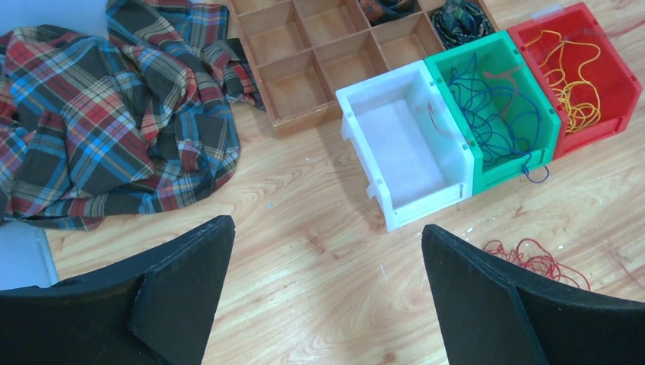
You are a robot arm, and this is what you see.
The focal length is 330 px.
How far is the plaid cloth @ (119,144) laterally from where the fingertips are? left 10.3 inches
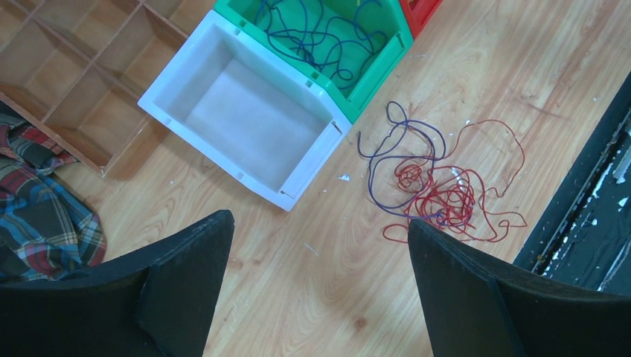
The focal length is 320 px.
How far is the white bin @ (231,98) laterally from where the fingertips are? left 4.5 inches
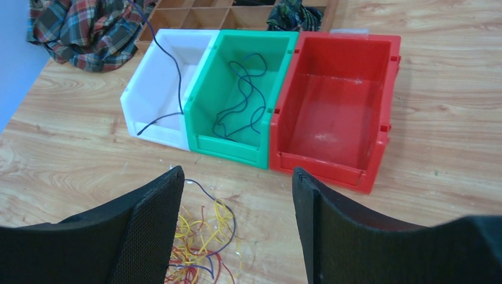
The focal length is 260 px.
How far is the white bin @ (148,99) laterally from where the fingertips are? left 6.4 inches
